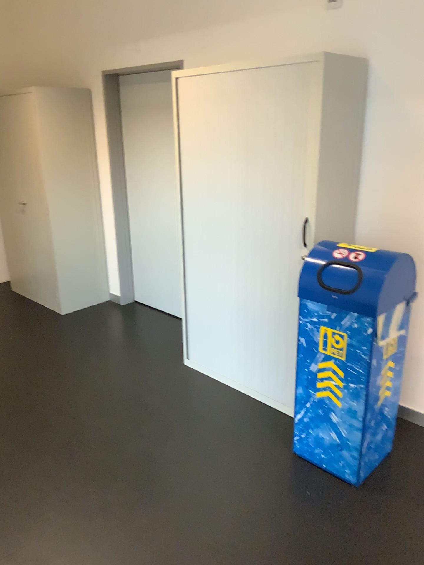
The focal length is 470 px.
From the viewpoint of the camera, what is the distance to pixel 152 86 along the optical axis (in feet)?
12.1

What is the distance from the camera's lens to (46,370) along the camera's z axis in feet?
10.6

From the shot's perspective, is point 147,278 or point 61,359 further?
point 147,278

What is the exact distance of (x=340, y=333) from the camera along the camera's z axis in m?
2.07

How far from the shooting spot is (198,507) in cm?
205

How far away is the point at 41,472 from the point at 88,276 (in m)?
2.30

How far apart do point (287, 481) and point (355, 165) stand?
5.23 ft

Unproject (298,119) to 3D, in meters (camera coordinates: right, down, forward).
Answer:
(0.42, -0.75, 2.25)

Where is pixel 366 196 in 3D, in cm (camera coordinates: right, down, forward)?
(84, -43, 253)

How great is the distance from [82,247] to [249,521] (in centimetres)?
290

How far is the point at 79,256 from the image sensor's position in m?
4.22

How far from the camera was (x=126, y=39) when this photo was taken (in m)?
3.60

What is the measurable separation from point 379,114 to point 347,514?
6.26 feet

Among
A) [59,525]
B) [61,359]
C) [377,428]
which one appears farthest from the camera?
[61,359]

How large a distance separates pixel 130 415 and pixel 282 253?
127 centimetres

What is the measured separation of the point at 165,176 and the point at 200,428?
2.07 meters

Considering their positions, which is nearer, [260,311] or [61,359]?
[260,311]

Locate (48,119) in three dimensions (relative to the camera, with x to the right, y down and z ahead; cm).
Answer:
(-130, -126, 377)

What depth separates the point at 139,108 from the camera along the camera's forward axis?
3.86 metres

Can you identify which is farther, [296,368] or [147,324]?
[147,324]

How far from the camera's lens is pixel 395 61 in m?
2.30

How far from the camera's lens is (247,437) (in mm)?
2525

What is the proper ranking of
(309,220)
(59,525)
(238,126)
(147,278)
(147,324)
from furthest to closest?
(147,278) → (147,324) → (238,126) → (309,220) → (59,525)
